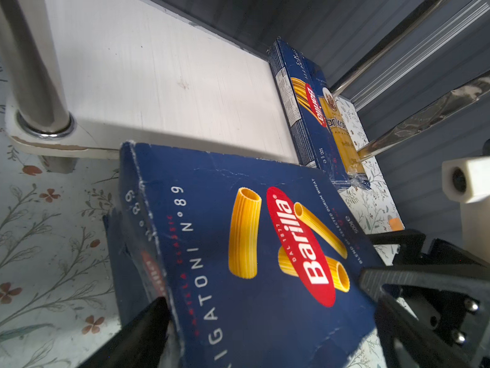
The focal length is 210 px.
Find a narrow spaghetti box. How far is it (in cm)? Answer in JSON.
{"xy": [315, 145], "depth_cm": 31.5}
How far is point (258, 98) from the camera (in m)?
0.33
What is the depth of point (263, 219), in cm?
14.2
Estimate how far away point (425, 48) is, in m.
0.66
